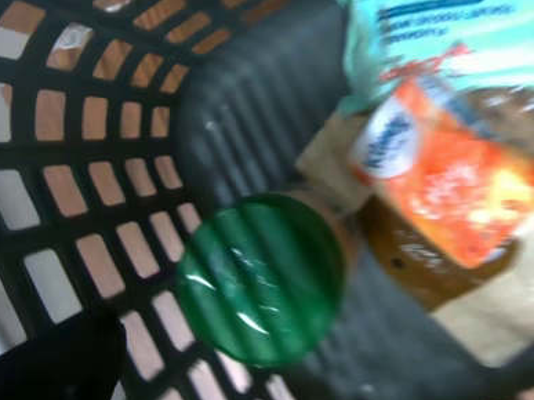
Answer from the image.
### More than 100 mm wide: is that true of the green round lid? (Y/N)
N

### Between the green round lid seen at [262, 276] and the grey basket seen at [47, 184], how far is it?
90 mm

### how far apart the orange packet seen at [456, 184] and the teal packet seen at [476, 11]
77 mm

